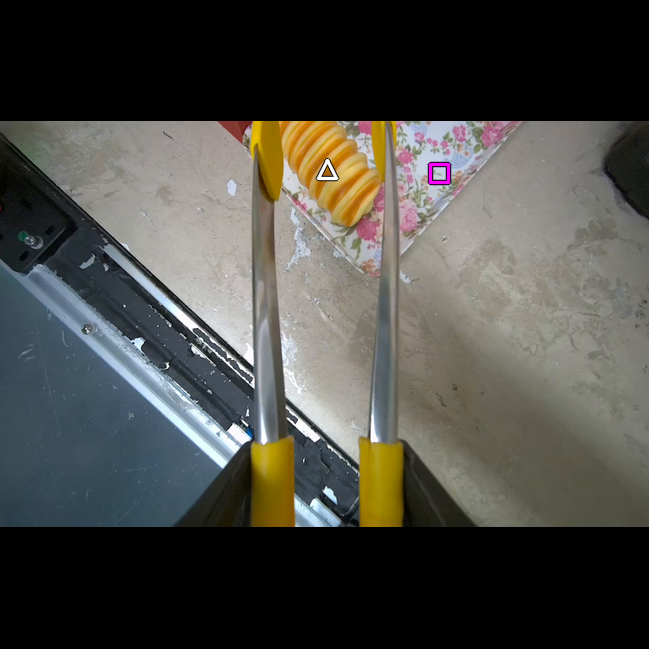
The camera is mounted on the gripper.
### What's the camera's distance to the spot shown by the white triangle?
Roughly 22.3 cm.

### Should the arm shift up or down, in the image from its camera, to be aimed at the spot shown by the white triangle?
Up.

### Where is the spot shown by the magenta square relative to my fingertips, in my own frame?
Right: 13.7 cm, up: 11.6 cm, forward: 25.7 cm.

